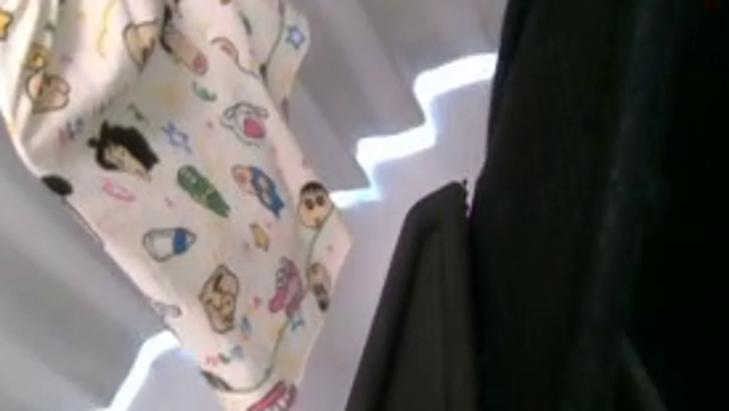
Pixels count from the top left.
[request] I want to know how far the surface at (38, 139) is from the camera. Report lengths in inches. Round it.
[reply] About 20 inches from the camera.
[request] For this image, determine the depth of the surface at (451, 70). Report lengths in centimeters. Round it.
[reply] Roughly 172 centimeters from the viewpoint.
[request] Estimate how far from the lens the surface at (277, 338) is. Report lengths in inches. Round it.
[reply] Roughly 26 inches from the viewpoint.
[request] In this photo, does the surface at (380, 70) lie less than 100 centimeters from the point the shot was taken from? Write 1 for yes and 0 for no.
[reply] 0
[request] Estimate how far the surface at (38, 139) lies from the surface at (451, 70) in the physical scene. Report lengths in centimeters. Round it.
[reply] ~128 centimeters
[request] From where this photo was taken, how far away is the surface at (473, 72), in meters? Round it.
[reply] The camera is 1.67 meters from the surface at (473, 72).
